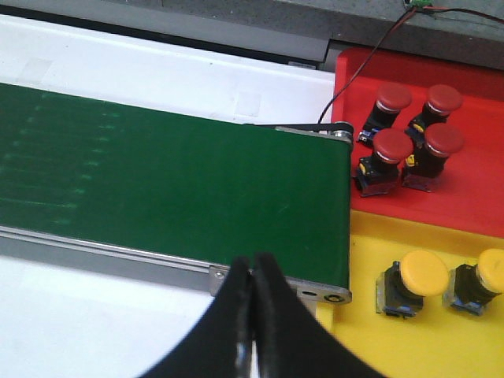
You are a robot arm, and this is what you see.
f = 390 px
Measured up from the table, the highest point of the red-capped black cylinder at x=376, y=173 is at 77 millimetres.
